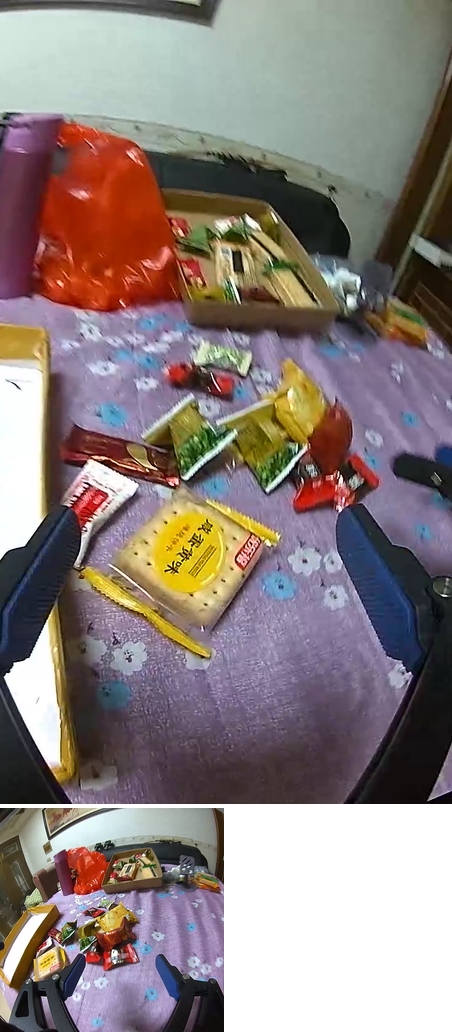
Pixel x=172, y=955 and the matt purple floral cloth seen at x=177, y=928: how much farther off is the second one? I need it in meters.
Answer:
approx. 0.036 m
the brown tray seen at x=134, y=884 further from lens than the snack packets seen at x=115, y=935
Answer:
yes
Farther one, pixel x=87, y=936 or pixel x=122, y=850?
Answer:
pixel x=122, y=850
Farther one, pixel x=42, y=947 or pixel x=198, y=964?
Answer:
pixel x=42, y=947
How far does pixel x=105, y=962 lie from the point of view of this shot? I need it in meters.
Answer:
approx. 0.183 m
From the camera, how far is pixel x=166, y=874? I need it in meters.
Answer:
approx. 0.341 m
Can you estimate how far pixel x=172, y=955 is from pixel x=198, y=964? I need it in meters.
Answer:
approx. 0.058 m
